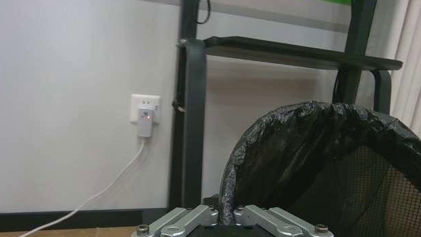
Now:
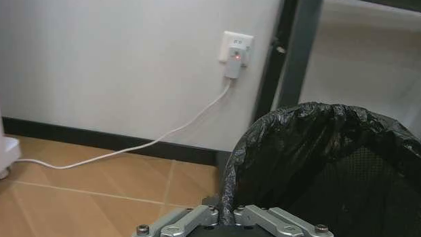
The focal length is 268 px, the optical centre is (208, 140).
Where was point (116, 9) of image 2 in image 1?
[14, 83]
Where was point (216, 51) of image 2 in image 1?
[126, 113]
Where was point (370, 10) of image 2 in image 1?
[255, 66]
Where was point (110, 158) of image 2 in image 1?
out of view
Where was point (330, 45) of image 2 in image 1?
[230, 97]
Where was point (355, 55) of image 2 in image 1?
[252, 103]
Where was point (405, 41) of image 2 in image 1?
[288, 88]
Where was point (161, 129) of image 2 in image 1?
[79, 197]
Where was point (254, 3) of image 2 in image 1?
[156, 68]
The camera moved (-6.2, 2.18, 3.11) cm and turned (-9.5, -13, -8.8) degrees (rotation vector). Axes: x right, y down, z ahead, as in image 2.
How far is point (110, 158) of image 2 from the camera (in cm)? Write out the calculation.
Same point in image 1: out of view, so can't triangulate
Depth ≈ 87.1 cm
